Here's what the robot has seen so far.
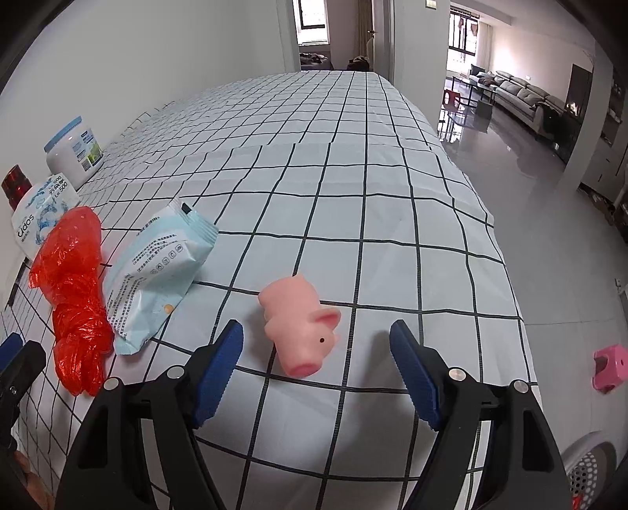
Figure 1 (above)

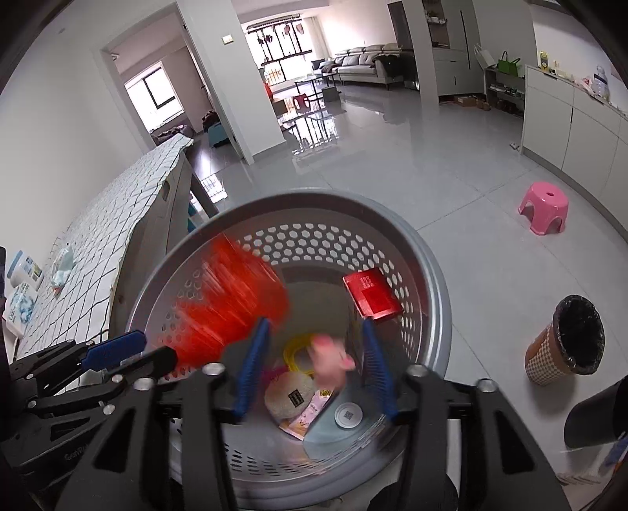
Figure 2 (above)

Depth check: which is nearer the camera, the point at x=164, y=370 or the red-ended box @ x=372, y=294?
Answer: point at x=164, y=370
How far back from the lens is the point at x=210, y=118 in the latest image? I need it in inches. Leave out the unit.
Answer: 120
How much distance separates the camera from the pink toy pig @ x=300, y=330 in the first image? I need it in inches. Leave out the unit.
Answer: 4
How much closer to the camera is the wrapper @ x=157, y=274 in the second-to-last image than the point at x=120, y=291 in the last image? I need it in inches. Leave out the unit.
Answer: 3
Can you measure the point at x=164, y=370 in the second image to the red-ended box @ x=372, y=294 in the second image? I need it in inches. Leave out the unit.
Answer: 7
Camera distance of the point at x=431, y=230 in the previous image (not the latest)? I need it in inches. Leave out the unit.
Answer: 6
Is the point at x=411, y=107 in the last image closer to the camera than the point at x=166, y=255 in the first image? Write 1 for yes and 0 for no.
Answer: 0
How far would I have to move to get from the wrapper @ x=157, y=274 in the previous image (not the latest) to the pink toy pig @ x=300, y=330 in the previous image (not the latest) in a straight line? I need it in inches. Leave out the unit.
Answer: 3
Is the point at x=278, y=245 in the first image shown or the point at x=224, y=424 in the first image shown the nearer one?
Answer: point at x=224, y=424 in the first image shown
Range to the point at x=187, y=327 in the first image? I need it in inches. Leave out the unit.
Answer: 5
